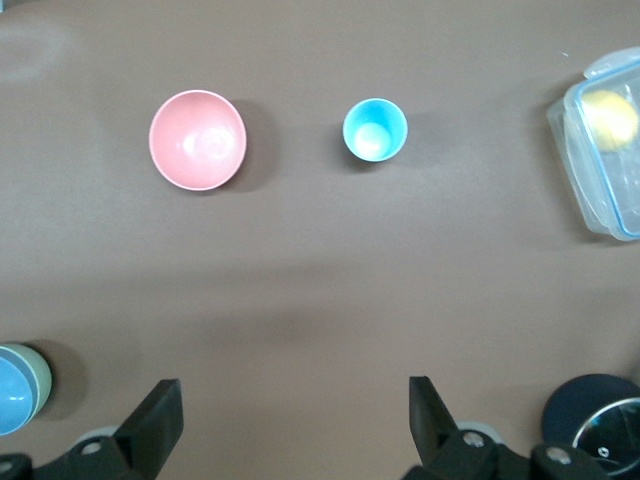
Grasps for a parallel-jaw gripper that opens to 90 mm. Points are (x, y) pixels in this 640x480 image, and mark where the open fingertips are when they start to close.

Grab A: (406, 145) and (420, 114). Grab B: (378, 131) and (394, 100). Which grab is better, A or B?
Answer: B

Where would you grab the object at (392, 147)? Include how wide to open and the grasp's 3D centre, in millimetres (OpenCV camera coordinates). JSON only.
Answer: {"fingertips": [[343, 117], [408, 125]], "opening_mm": 90, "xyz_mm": [73, -166, 532]}

